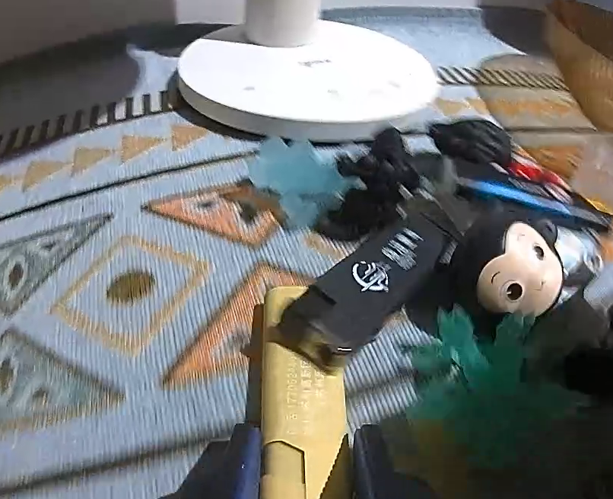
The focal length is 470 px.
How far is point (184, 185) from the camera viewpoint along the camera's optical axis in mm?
203

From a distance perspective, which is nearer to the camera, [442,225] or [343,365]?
[343,365]

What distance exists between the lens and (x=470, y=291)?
147mm

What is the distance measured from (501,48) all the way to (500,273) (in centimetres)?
32.9

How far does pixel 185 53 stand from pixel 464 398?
24.8 cm

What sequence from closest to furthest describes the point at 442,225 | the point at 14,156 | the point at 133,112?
the point at 442,225 < the point at 14,156 < the point at 133,112

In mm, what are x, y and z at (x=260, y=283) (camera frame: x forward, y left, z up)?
(167, 16, -12)

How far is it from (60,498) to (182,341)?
0.211 feet

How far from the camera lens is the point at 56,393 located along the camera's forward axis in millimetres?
129

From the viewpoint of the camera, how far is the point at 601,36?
326 millimetres

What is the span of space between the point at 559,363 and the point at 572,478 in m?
0.039

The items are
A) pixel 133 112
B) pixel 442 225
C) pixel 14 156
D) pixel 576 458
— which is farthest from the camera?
pixel 133 112

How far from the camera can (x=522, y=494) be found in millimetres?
116

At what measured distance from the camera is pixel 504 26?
0.394m

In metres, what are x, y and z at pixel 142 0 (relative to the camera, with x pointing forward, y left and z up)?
(0.295, 0.117, 0.187)

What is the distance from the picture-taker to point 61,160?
0.215 m

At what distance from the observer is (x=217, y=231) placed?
18.4cm

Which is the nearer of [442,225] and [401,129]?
[442,225]

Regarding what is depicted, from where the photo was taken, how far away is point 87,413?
0.126 m

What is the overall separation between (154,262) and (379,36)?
23.4 centimetres

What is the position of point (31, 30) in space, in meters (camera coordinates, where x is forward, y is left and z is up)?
(0.273, 0.197, 0.168)

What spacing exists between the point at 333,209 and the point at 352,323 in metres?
0.067

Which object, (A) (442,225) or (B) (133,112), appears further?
(B) (133,112)
